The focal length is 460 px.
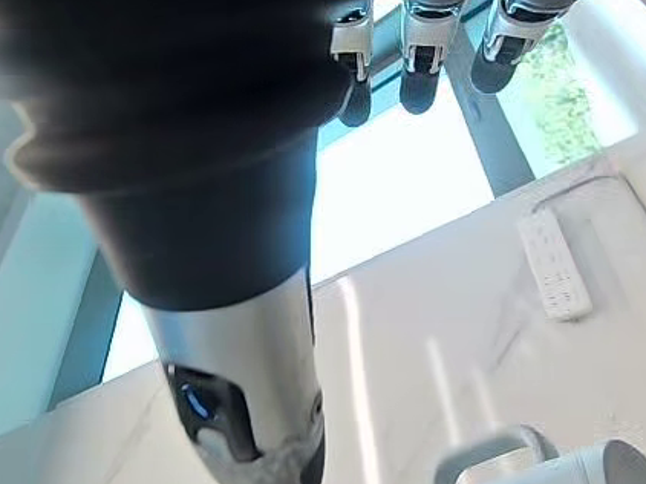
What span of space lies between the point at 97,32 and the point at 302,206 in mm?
33

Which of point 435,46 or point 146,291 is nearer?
point 146,291

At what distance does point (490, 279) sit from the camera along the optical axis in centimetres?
86.6

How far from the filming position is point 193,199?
0.055 metres

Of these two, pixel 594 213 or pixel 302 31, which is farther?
pixel 594 213

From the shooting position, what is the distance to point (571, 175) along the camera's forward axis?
0.871 m

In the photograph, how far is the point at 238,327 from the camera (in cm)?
6.5

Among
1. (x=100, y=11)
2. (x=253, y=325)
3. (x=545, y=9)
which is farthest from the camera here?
(x=545, y=9)

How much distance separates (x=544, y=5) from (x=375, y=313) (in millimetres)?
891

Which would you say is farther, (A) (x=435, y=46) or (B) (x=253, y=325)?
(A) (x=435, y=46)

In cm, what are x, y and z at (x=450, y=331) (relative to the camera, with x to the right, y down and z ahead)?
(23.3, 16.3, 85.9)

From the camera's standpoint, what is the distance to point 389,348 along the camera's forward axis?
0.921 m

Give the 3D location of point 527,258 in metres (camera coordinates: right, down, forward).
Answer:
(0.367, 0.028, 0.843)

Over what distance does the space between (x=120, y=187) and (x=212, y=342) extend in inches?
0.98

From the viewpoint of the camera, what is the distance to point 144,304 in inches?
2.52

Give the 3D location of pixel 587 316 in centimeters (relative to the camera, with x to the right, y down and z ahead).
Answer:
(41.3, 11.5, 74.0)

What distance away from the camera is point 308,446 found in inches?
3.07

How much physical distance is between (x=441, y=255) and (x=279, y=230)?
0.928 metres

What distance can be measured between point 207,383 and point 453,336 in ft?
2.755

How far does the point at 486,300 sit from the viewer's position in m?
0.849

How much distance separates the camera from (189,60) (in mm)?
49

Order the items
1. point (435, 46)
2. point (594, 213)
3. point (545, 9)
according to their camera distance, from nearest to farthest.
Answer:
point (545, 9) < point (435, 46) < point (594, 213)

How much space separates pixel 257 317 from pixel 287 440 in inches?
0.88
